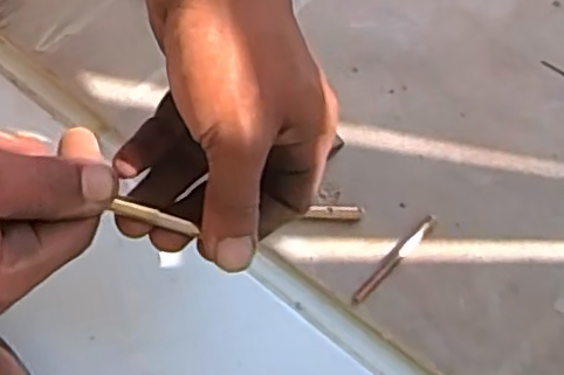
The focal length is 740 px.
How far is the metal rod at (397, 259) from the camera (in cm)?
42.5
